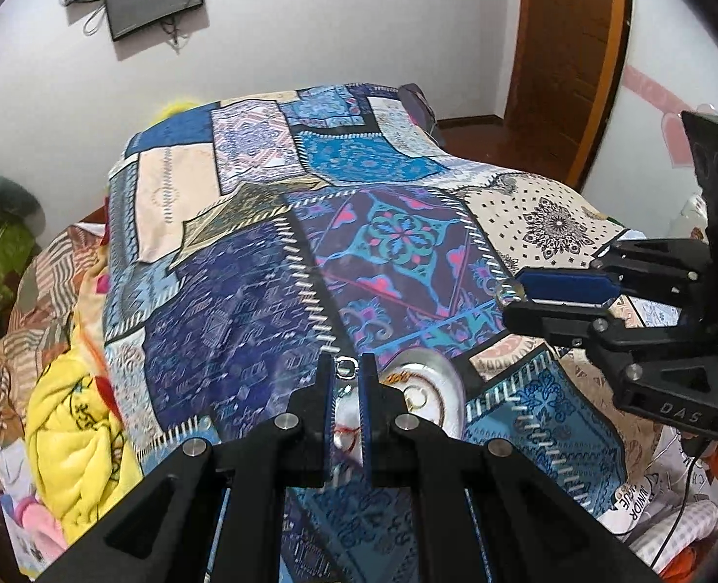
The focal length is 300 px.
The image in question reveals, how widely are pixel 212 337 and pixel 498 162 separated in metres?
1.862

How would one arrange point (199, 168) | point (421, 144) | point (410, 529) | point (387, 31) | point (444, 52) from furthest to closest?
1. point (444, 52)
2. point (387, 31)
3. point (421, 144)
4. point (199, 168)
5. point (410, 529)

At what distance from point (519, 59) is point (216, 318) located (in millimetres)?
2282

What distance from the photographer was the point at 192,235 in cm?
39.8

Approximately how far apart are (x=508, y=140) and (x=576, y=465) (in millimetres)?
2223

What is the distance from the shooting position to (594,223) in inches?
12.65

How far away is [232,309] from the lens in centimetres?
25.0

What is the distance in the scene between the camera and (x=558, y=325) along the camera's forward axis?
10.8cm

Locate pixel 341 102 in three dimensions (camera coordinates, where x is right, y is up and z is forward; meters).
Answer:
(-0.041, 0.470, 0.642)

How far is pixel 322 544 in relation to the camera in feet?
0.528

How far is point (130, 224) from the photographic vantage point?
15.26 inches

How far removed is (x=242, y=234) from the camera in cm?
30.1

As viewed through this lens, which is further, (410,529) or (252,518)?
(410,529)

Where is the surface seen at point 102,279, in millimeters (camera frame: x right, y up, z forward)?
(-466, 20, 399)

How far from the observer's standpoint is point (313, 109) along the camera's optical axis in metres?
0.621

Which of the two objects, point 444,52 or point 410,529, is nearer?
point 410,529

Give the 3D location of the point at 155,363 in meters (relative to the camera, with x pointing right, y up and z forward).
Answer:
(-0.203, -0.073, 0.244)

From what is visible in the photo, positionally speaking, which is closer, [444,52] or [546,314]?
[546,314]

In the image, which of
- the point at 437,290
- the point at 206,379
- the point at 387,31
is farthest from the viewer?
the point at 387,31

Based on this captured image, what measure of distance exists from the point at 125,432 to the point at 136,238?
301 mm

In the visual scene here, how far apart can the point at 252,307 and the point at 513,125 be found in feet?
7.472

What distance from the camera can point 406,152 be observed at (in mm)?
622

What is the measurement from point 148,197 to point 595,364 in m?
0.609
